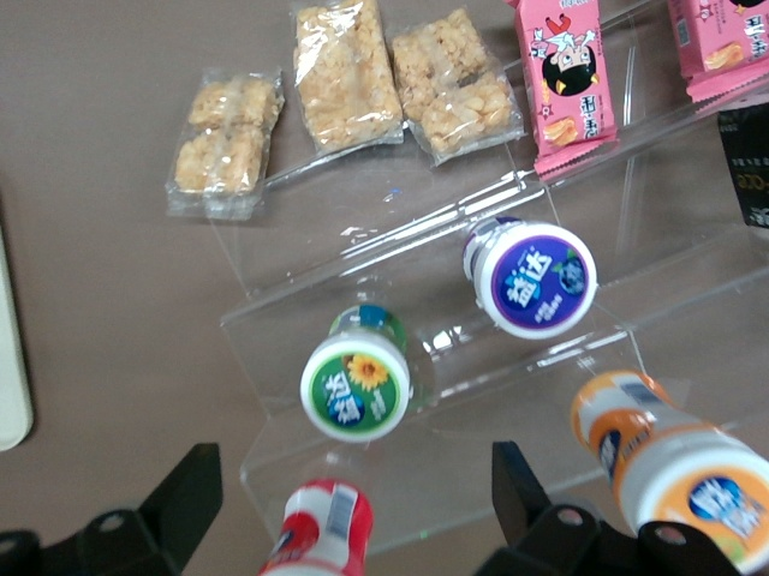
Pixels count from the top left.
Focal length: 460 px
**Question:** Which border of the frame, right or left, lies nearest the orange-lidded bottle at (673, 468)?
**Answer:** right

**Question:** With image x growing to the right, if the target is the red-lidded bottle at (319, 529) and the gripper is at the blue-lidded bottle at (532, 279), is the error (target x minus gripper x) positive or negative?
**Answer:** negative

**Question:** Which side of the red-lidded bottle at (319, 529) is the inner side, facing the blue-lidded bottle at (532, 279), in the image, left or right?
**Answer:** right

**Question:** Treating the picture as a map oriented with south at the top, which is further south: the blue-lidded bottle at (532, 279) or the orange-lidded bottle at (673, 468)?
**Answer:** the blue-lidded bottle

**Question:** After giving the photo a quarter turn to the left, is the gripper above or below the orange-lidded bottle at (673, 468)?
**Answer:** below

